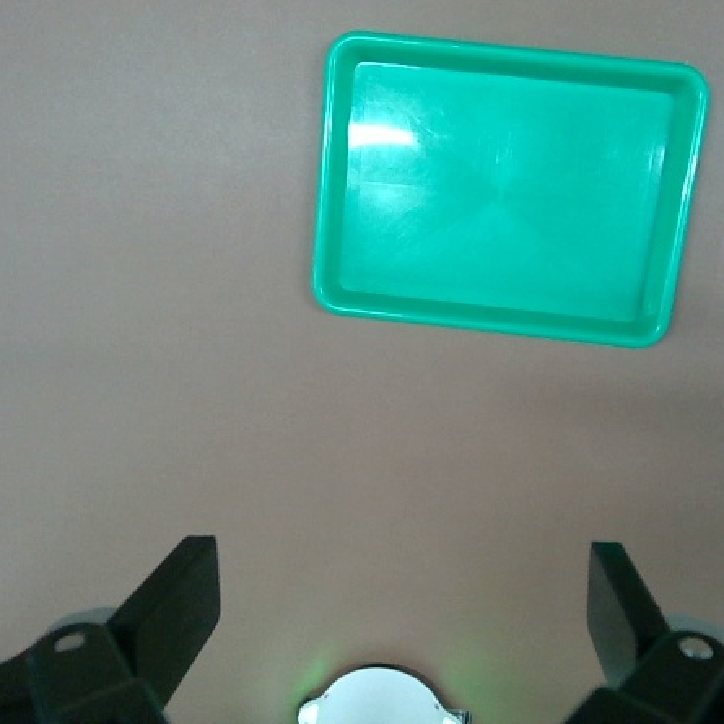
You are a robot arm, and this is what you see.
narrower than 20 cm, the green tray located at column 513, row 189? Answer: No
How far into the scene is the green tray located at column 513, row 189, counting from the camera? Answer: That's 23.3 in.
